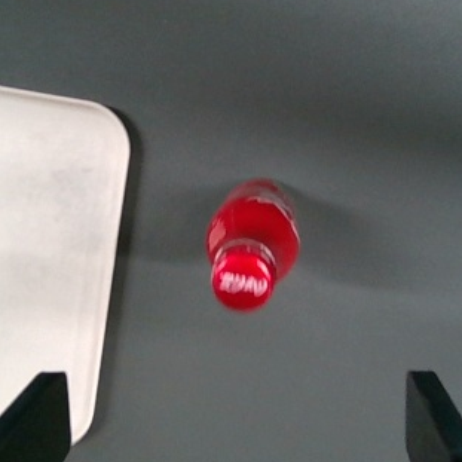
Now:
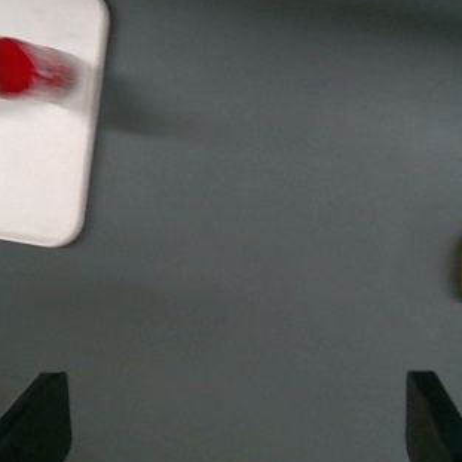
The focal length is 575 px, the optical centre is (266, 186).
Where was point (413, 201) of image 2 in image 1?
out of view
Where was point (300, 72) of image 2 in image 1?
[394, 220]
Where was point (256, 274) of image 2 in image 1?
out of view
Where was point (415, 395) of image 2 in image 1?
on the gripper
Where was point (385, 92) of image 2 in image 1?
out of view
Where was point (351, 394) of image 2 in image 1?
out of view
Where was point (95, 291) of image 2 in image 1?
out of view
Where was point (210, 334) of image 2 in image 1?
out of view
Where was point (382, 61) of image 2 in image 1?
out of view
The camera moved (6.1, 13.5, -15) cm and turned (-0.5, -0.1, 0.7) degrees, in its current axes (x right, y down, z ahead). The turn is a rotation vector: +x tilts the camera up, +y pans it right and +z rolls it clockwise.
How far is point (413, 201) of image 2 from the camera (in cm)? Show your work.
Same point in image 1: out of view, so can't triangulate
Estimated depth ~ 58.9 cm
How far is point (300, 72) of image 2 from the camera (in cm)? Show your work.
Same point in image 1: (394, 220)
Lens distortion: small
With the camera's turn undone = (394, 220) rotated by (0.5, 0.1, -0.7) degrees = (395, 213)
Parallax in y = 213 - 72 = 141 px
Pixels from centre = 213 - 186 = 27 px
Depth = (focal length * move down - pixels from centre * move ahead) / parallax = (575 * 13.5 - 27 * (-15)) / 141 = (7762.5 - (-405)) / 141 = 8167.5 / 141 = 57.9 cm
